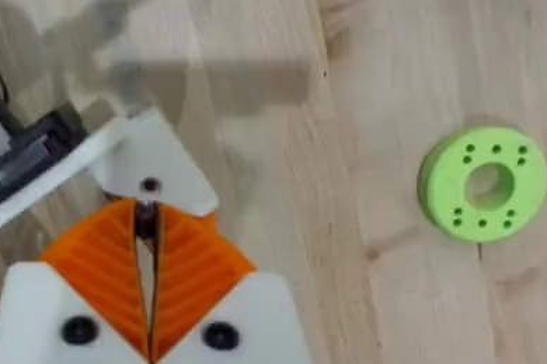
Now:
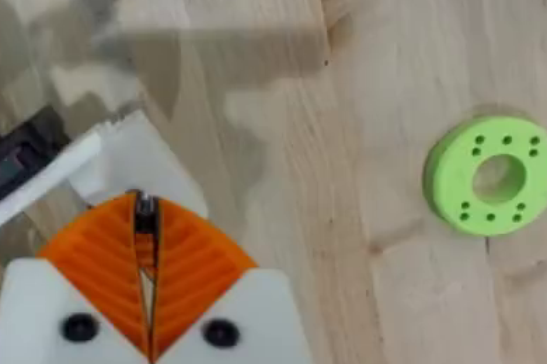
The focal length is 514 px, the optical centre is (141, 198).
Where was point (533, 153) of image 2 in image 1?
[521, 161]
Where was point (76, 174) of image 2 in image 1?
[95, 159]
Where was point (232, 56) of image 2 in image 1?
[235, 66]
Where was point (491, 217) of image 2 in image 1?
[483, 223]
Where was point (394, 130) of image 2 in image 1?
[390, 139]
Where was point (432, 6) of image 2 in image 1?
[424, 22]
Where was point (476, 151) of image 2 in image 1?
[467, 160]
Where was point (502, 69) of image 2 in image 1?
[491, 82]
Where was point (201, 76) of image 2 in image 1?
[206, 85]
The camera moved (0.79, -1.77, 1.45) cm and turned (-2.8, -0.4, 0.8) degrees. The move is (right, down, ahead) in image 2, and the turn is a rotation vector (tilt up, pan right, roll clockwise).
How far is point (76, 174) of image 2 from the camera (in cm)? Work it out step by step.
Same point in image 1: (95, 159)
Lens distortion: small
Without the rotation = (95, 159) rotated by (2.8, 0.4, -0.8) degrees = (98, 134)
Parallax in y = 134 − 174 = -40 px
Pixels from centre = 134 − 198 = -64 px
Depth = (focal length × move down − pixels from centre × move ahead) ÷ parallax = (514 × (-1.77) − (-64) × 1.45) ÷ (-40) = (-909.78 − (-92.8)) ÷ (-40) = -816.98 ÷ (-40) = 20.4 cm
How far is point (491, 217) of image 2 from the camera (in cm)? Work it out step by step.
Same point in image 1: (483, 223)
Lens distortion: small
Without the rotation = (483, 223) rotated by (2.8, 0.4, -0.8) degrees = (488, 193)
Parallax in y = 193 − 217 = -24 px
Pixels from centre = 193 − 198 = -5 px
Depth = (focal length × move down − pixels from centre × move ahead) ÷ parallax = (514 × (-1.77) − (-5) × 1.45) ÷ (-24) = (-909.78 − (-7.25)) ÷ (-24) = -902.53 ÷ (-24) = 37.6 cm
